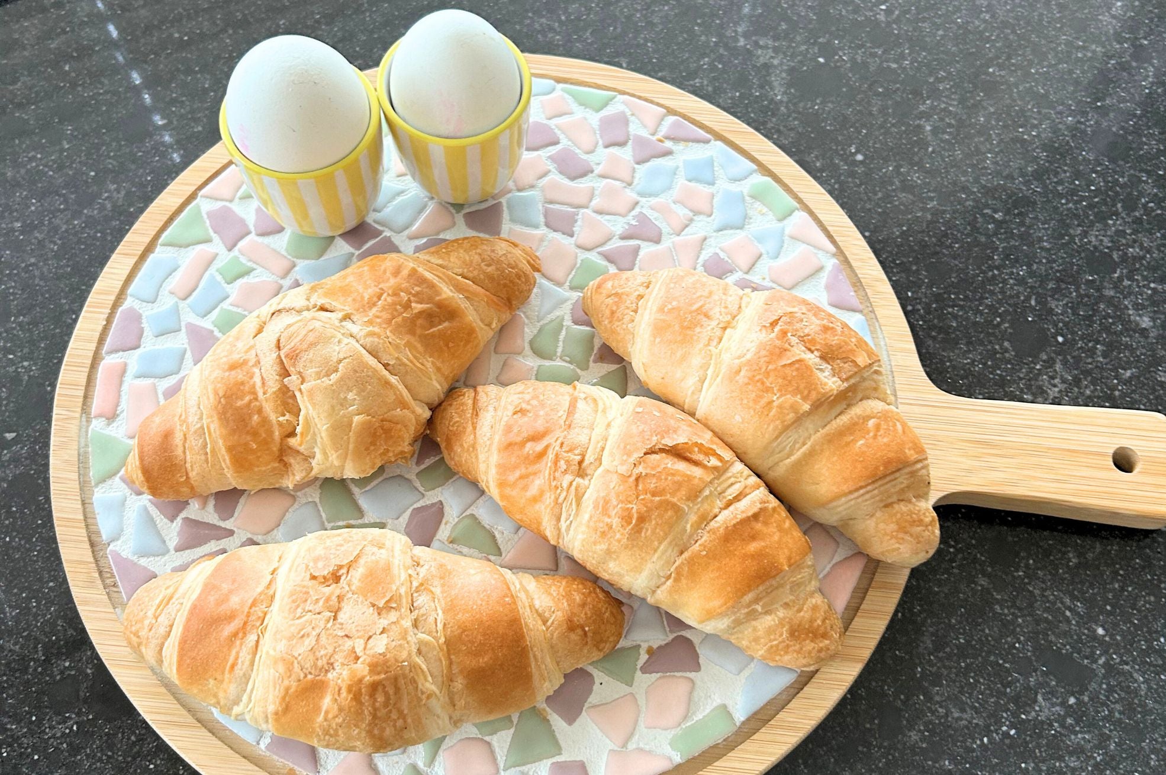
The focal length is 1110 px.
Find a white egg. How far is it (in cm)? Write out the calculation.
Position in the image: (295, 105)
Edges: (228, 85), (367, 126)
Size in the image = sqrt((367 - 228)^2 + (126 - 85)^2) = 145 px
Real size ≈ 4.5 cm
Distance from the camera = focal length * real size / size in the image = 1110 * 4.5 / 145 = 34.4 cm
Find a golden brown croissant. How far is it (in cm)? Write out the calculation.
Position in the image: (365, 638)
Edges: (127, 634), (617, 641)
Size in the image = sqrt((617 - 127)^2 + (641 - 634)^2) = 490 px
Real size ≈ 14.1 cm
Distance from the camera = focal length * real size / size in the image = 1110 * 14.1 / 490 = 31.9 cm
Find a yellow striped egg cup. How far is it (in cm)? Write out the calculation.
Position in the image: (319, 187)
Edges: (252, 193), (384, 168)
Size in the image = sqrt((384 - 252)^2 + (193 - 168)^2) = 134 px
Real size ≈ 4.5 cm
Distance from the camera = focal length * real size / size in the image = 1110 * 4.5 / 134 = 37.3 cm
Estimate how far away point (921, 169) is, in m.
0.452
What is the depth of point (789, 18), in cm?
48.9
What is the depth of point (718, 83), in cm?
47.1
